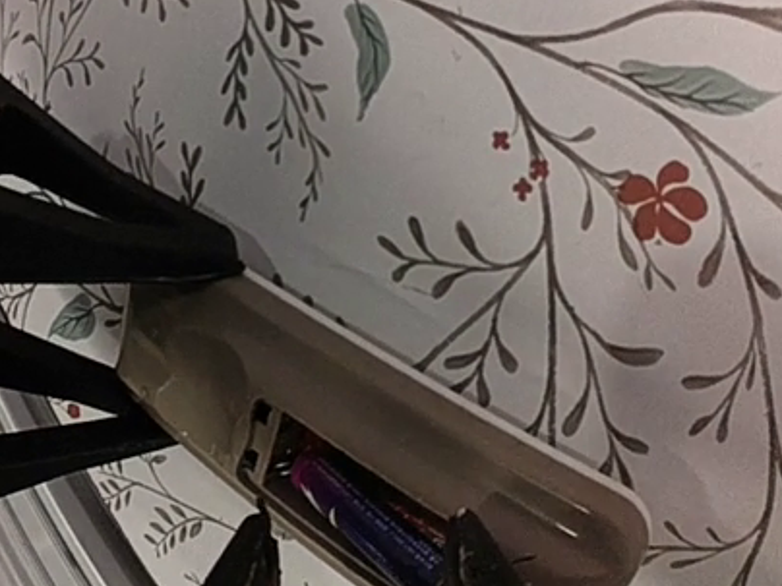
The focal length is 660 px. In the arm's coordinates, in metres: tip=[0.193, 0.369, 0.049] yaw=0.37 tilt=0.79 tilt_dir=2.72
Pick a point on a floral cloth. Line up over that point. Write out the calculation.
Floral cloth: pixel (550, 51)
Spot straight below the gripper: (418, 501)
Offset right in the image ≈ 0.020 m
Offset up in the image ≈ 0.082 m
Image right, in the arm's axes = (cos(yaw), sin(yaw)) = (cos(0.37), sin(0.37)) = (0.932, 0.362)
Image up, in the arm's axes = (-sin(yaw), cos(yaw)) = (-0.362, 0.932)
Move = offset right × image right + offset up × image up = 0.020 × (0.932, 0.362) + 0.082 × (-0.362, 0.932) = (-0.011, 0.084) m
Target = tip + move = (0.193, 0.369) + (-0.011, 0.084) = (0.182, 0.453) m
Distance to move = √((-0.011)² + 0.084²) = 0.085 m
Lined up before moving (within 0.02 m)? 0.085 ≥ 0.02, so no
